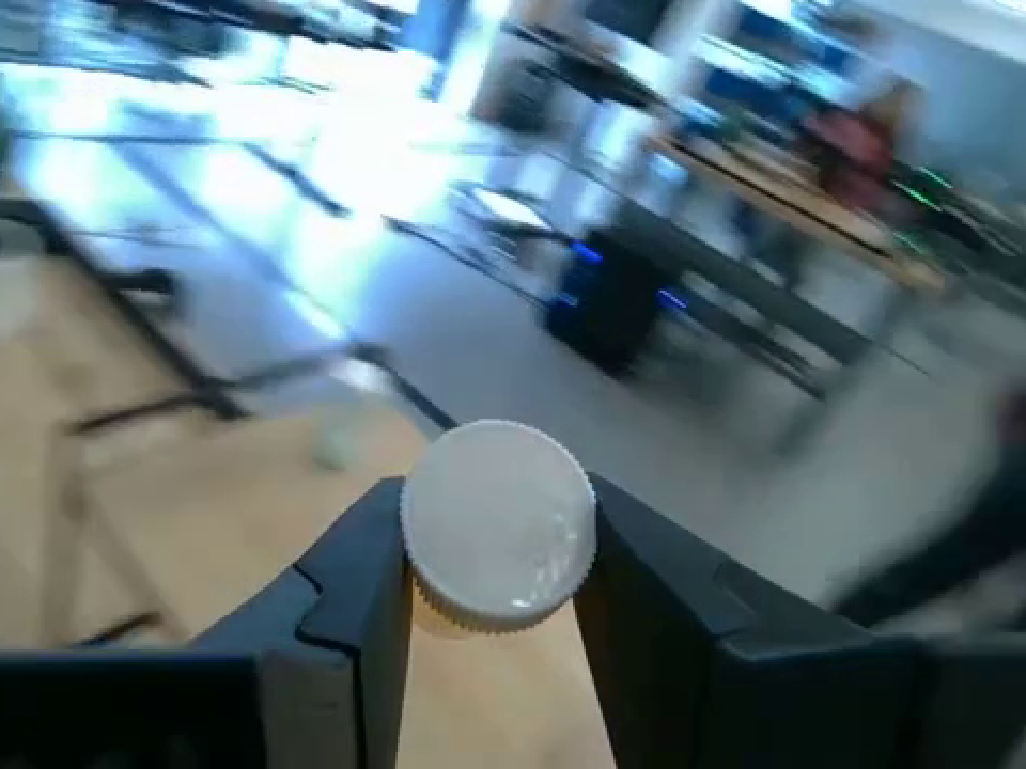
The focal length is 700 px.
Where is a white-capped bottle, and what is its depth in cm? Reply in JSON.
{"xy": [499, 524], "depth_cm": 8.9}
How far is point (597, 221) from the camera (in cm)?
288.1
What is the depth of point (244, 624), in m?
0.06
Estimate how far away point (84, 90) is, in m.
3.33
